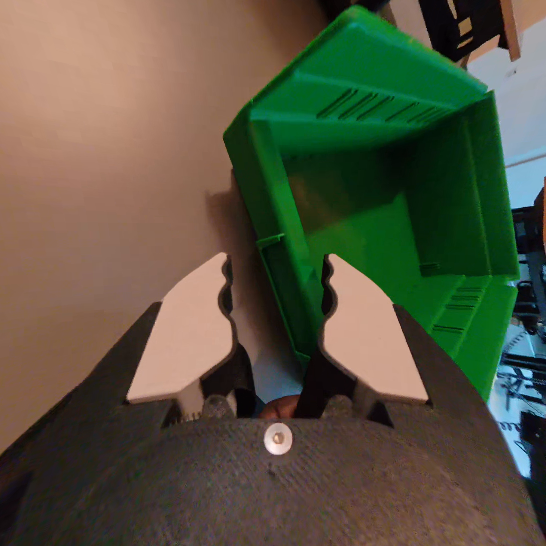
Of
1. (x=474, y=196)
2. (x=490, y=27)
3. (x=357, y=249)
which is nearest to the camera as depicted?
(x=357, y=249)

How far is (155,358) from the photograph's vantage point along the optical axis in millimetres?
72

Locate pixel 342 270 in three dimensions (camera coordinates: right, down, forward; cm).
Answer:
(3.2, -0.1, 11.1)

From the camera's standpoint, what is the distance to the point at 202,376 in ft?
0.217

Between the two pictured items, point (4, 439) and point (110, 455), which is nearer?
point (110, 455)

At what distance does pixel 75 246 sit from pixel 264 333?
0.119m

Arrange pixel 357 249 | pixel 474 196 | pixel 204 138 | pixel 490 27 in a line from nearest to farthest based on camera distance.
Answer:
pixel 204 138 < pixel 357 249 < pixel 474 196 < pixel 490 27

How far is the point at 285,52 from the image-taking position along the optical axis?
0.206 m

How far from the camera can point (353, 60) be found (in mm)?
106

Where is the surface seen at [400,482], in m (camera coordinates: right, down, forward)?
(0.023, 0.038, 0.044)

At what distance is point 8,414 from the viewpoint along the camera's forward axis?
0.318 ft

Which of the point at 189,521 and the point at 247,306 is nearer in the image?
the point at 189,521

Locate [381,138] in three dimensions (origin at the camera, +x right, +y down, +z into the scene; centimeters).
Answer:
(11.2, -13.7, 24.4)

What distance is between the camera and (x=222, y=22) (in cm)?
16.9

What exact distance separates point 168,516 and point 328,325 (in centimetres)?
5.9

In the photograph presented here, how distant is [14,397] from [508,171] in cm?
560.3

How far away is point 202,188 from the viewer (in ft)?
0.500

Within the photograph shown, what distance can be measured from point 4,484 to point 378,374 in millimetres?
134

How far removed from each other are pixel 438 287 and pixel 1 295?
37.5 centimetres

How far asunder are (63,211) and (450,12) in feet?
7.010

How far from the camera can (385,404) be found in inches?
2.36

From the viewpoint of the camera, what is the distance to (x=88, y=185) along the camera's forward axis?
11.7cm

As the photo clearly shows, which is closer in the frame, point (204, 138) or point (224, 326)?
point (224, 326)
